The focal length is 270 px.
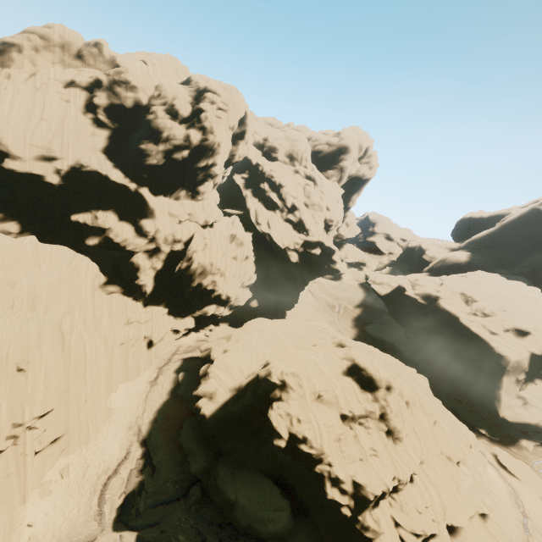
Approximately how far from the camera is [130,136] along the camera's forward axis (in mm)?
38625

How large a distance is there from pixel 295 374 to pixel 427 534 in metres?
14.1

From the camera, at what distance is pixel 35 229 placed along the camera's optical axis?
112 feet

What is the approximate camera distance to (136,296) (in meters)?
36.4

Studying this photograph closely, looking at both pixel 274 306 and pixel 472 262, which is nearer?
pixel 274 306

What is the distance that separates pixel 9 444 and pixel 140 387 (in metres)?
12.8

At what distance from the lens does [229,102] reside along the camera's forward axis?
40469mm

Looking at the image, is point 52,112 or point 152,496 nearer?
point 152,496

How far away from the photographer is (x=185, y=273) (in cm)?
3800

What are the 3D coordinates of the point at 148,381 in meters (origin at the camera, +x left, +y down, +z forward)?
(14.43, 13.03, 31.95)

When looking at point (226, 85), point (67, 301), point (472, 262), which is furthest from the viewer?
point (472, 262)

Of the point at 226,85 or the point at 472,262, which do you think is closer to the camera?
the point at 226,85

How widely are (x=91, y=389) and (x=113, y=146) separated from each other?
1238 inches

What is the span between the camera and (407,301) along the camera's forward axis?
5369 centimetres

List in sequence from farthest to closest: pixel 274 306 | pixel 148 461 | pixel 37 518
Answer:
1. pixel 274 306
2. pixel 148 461
3. pixel 37 518

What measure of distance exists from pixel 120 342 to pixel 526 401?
5234 centimetres

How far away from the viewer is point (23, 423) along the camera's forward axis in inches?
732

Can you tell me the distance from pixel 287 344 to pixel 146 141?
32556 mm

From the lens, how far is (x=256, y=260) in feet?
178

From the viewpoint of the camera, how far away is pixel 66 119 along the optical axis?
35625 mm

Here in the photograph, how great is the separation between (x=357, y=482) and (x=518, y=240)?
7690 centimetres

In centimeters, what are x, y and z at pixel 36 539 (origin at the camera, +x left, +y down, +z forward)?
(1484, 1698, 1717)

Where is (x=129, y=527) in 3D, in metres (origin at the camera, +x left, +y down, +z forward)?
(9.80, 17.80, 18.83)
